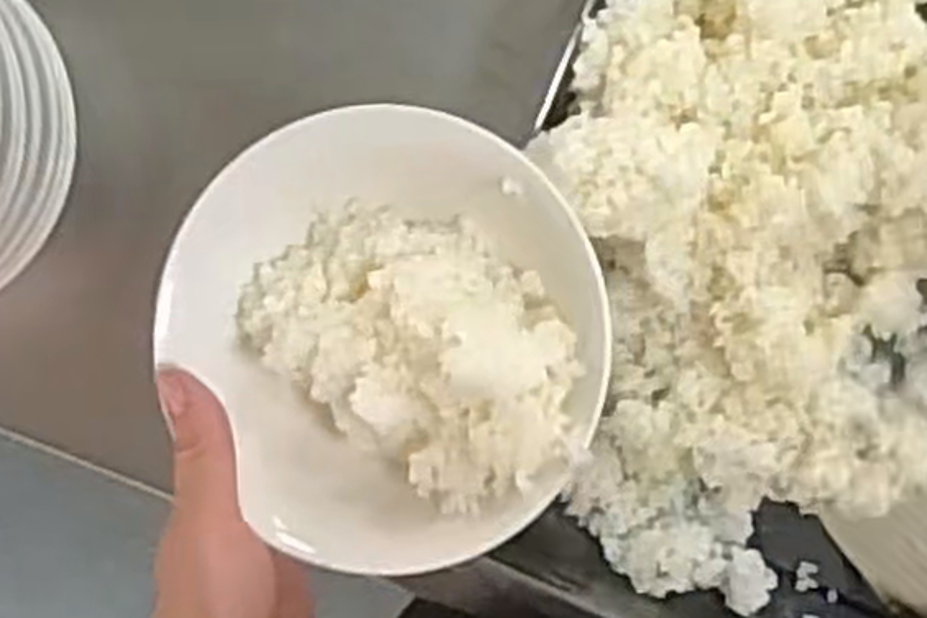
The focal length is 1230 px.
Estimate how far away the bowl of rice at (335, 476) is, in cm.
45.8
